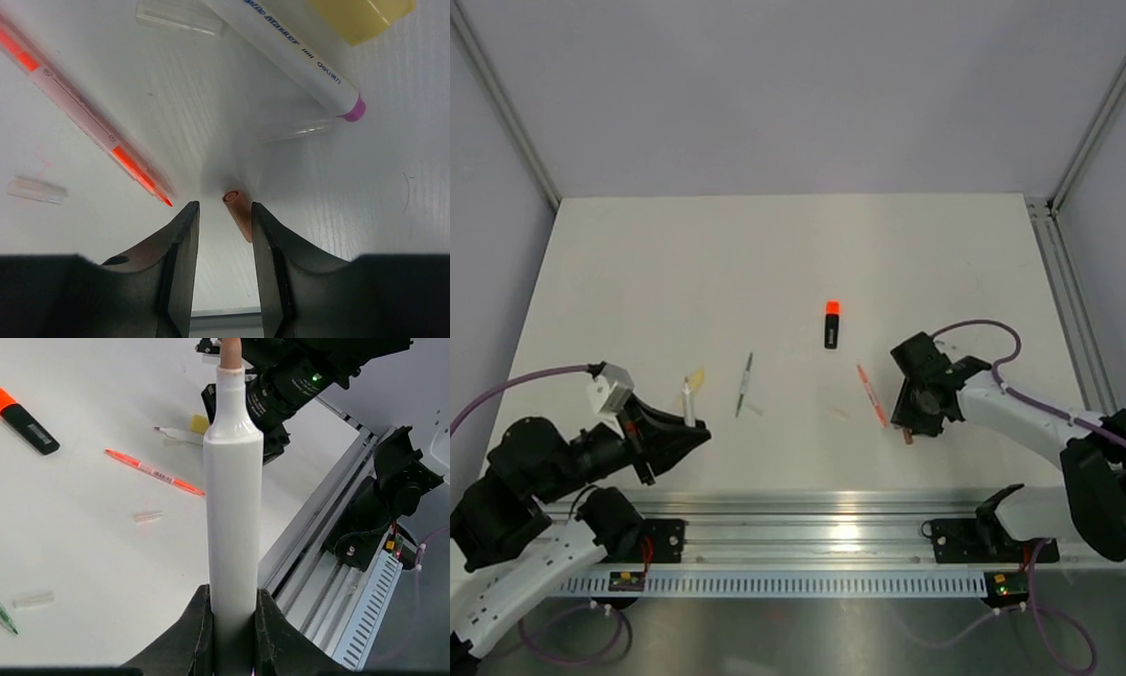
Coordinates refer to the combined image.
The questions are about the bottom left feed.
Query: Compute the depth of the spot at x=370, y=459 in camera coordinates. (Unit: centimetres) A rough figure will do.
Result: 74
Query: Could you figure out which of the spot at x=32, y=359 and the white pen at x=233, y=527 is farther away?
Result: spot at x=32, y=359
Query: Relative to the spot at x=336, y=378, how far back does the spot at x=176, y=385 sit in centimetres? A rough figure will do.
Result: 25
